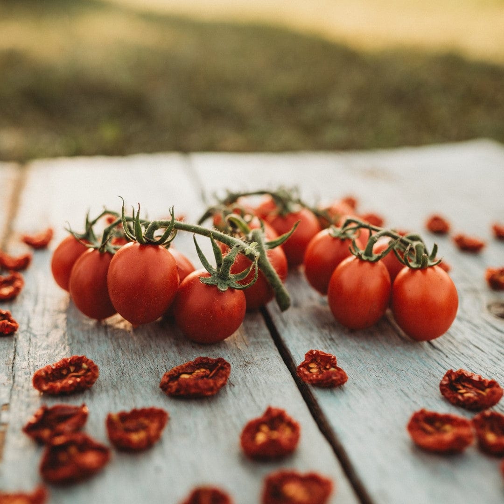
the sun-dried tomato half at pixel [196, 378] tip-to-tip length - 3.2 centimeters
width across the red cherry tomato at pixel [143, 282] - 3.2 centimeters
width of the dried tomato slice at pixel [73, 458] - 1.9 centimeters
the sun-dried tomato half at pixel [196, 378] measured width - 1.6 centimeters
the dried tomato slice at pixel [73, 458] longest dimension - 2.7 centimeters
